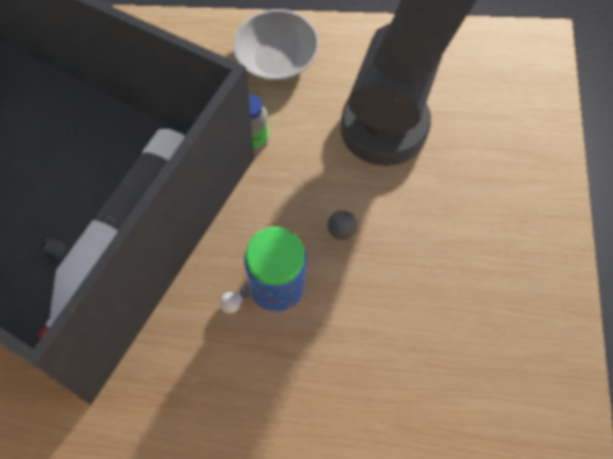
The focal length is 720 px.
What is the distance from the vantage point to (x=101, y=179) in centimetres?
99.9

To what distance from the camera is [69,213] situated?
0.976 metres

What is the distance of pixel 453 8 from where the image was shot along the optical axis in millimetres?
747

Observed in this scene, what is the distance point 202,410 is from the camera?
0.879 metres

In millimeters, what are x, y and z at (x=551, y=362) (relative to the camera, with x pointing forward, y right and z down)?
(918, 290, 159)

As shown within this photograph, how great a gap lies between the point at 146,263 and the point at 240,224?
192mm

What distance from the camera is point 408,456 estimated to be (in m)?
0.868

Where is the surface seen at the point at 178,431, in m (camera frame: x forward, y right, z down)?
(0.869, -0.156, 0.245)

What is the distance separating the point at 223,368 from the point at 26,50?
0.586m

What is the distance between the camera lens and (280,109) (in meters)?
1.054

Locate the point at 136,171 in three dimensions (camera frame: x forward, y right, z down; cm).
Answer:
(91.2, -21.9, -7.4)

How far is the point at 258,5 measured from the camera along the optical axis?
6.388 feet

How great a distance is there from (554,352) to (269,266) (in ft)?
1.199

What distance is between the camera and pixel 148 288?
0.865 m

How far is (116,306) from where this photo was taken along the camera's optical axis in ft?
2.609
